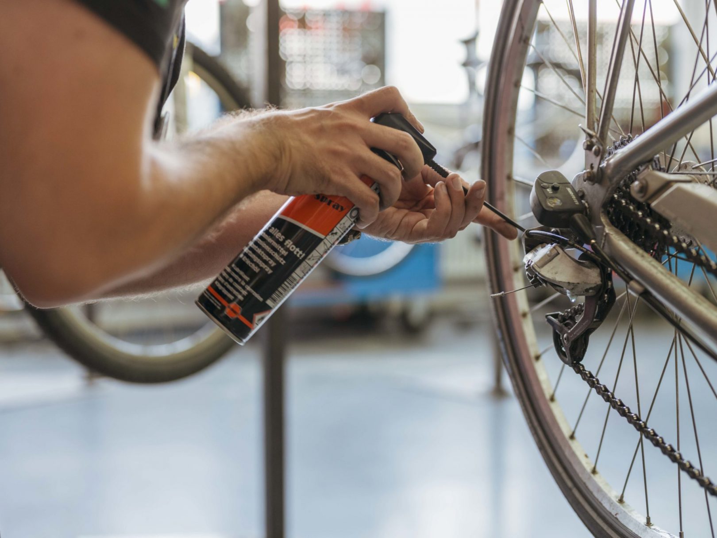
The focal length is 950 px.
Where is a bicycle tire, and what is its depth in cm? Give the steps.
Position in the image: (129, 353)
Opposite edges: (117, 379), (226, 71)
Size in the image = sqrt((226 - 117)**2 + (379 - 71)**2) = 327 px
Real size ~ 55.3 cm
Depth = focal length * real size / size in the image = 950 * 55.3 / 327 = 160.7 cm
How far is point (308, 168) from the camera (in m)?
0.937
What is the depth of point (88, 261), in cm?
84.2
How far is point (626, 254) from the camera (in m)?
0.955
